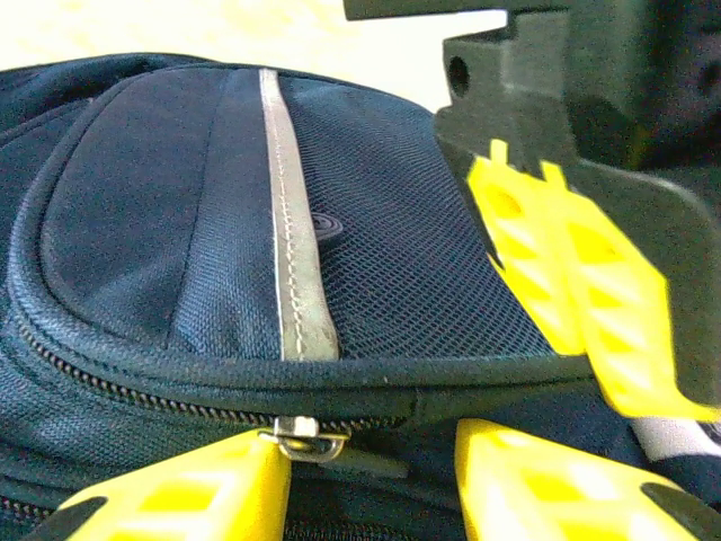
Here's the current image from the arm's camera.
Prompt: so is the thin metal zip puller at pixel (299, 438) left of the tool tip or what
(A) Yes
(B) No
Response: (A)

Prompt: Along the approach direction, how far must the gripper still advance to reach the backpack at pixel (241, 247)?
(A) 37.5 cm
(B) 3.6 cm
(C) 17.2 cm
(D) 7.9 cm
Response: (B)

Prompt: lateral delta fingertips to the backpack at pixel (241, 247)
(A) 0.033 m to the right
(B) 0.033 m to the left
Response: (B)

